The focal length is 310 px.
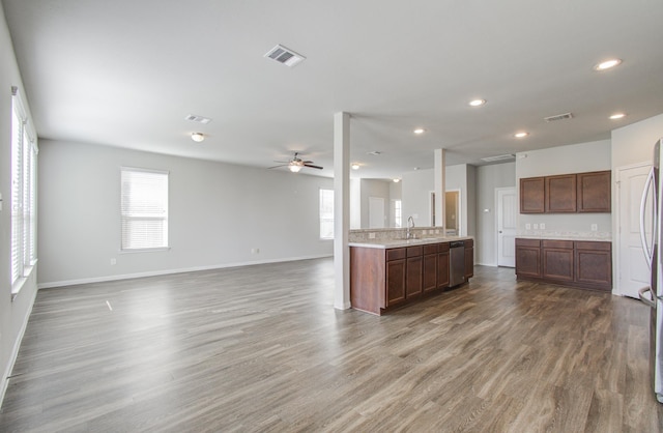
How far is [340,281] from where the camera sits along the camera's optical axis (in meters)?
4.32

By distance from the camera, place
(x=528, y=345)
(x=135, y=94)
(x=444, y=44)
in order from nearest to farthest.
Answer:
(x=444, y=44), (x=528, y=345), (x=135, y=94)

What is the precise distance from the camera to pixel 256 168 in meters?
8.62

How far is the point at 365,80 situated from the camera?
129 inches

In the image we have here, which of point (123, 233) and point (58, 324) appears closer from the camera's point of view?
point (58, 324)

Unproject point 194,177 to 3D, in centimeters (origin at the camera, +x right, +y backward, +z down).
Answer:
(-330, -750, -93)

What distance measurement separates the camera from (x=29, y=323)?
371 centimetres

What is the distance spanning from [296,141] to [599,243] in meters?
5.61

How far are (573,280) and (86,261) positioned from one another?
29.8 feet

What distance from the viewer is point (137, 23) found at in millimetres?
2307

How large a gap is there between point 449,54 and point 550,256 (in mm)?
4933

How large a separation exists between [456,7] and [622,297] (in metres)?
5.33

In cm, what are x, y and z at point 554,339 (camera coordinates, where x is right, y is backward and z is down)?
(229, -320, 126)

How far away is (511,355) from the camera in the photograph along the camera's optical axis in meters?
2.83

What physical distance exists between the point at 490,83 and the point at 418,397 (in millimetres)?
3120

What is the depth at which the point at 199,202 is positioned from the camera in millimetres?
7578

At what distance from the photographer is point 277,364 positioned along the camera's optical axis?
2.68 metres

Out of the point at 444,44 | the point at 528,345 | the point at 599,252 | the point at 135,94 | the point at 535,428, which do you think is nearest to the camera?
the point at 535,428

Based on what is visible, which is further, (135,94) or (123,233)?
(123,233)

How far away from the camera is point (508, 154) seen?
6.89 m

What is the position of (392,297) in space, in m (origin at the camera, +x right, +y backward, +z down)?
(0.80, -4.12, 1.07)

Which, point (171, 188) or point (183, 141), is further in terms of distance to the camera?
point (171, 188)

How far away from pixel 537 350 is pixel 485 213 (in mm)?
5855
